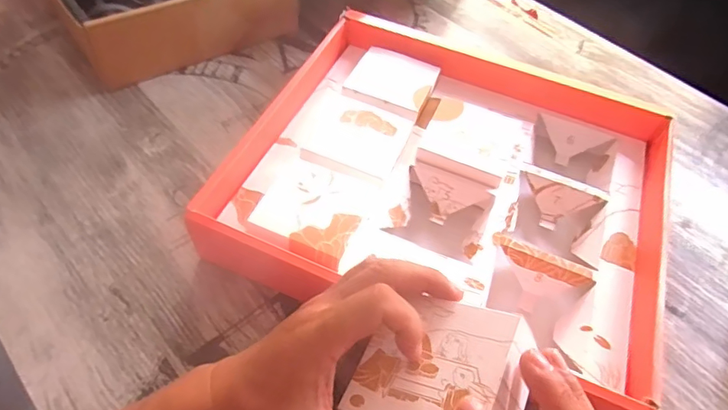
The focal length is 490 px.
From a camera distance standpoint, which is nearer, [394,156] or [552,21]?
[394,156]

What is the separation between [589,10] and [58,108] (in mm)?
1961

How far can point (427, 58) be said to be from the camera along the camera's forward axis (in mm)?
607

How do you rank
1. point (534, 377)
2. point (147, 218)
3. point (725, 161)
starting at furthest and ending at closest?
point (725, 161) > point (147, 218) > point (534, 377)

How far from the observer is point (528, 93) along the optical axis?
1.946 ft

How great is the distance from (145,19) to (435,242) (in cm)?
39.4

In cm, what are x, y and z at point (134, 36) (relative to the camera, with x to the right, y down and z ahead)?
(-25.5, -18.7, 54.6)

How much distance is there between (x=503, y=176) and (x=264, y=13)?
14.57 inches

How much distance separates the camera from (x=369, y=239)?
0.417 m

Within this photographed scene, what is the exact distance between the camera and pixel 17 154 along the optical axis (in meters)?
0.503

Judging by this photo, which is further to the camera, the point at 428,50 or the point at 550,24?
the point at 550,24

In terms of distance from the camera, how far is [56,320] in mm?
397

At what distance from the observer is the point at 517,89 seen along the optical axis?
0.595 meters

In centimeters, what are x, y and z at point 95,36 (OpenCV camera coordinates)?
(-28.4, -17.8, 51.8)

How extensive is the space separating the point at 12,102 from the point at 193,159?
0.229 metres

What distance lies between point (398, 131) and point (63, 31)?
1.609 ft

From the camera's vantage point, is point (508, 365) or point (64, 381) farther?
point (64, 381)

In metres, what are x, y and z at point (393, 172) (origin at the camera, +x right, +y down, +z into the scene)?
(0.029, -0.032, 0.485)

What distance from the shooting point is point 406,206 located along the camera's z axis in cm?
47.3

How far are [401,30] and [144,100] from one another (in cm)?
32.1

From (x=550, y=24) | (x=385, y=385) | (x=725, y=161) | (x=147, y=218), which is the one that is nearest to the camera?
(x=385, y=385)

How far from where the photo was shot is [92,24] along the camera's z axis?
0.506 m

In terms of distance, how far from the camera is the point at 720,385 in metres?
0.421
